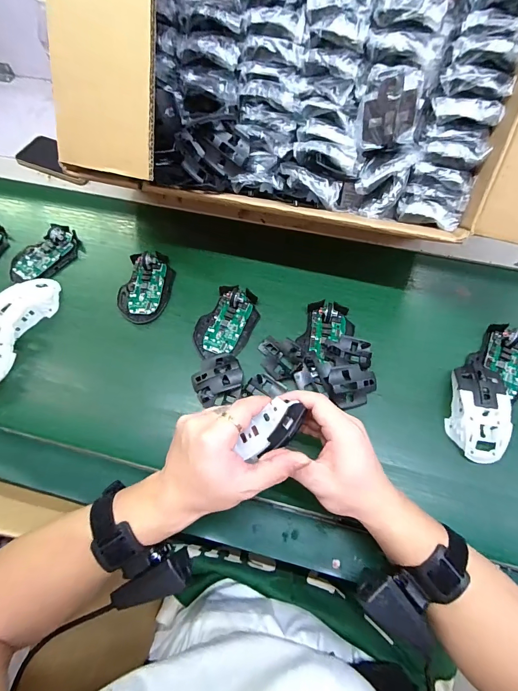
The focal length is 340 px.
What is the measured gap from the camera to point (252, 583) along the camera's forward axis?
1.511 ft

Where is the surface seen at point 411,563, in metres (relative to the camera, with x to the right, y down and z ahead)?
(0.132, 0.189, 0.300)

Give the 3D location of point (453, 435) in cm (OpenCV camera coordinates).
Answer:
(23.3, 10.8, 41.3)

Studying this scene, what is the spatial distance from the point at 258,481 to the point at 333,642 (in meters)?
0.262

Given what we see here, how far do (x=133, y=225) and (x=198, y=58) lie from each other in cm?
26.0

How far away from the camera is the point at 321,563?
0.373m

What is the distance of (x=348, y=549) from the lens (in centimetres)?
37.2

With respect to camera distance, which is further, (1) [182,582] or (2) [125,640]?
(2) [125,640]

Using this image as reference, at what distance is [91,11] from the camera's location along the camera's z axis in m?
0.346

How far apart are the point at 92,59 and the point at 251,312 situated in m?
0.327

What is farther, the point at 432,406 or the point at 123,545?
the point at 432,406

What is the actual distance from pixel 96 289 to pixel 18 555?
343 millimetres

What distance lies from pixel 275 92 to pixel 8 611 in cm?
55.6

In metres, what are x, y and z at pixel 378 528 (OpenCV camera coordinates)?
(0.106, 0.163, 0.307)

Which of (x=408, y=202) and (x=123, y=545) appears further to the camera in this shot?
(x=408, y=202)

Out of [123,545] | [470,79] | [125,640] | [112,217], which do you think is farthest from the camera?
[112,217]

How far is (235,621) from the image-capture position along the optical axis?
39.1cm

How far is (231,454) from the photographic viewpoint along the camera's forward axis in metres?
0.293

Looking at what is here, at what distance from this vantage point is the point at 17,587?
0.937 feet

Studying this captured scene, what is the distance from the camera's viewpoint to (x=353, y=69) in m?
0.370

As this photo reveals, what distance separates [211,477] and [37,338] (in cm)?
36.2

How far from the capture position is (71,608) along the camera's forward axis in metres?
0.305

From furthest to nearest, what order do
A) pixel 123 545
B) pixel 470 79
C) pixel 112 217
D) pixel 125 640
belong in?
pixel 112 217 → pixel 125 640 → pixel 470 79 → pixel 123 545
